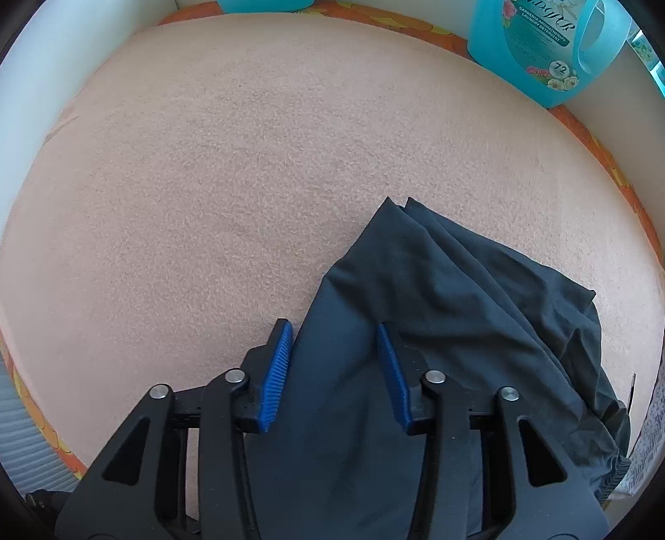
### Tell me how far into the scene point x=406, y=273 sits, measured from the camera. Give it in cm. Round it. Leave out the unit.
12

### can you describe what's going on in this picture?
a black two-fingered gripper with blue pads is positioned over a piece of dark grey fabric. the fabric lies crumpled on a round, pale pink surface with an orange patterned edge. part of a blue bottle with a handle and a label shows at the top right, and another blue object is cut off at the top.

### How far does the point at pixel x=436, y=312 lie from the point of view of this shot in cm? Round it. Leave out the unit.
12

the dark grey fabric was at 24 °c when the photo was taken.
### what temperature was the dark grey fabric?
24 °c

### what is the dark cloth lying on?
it's lying on a round, pale pink surface.

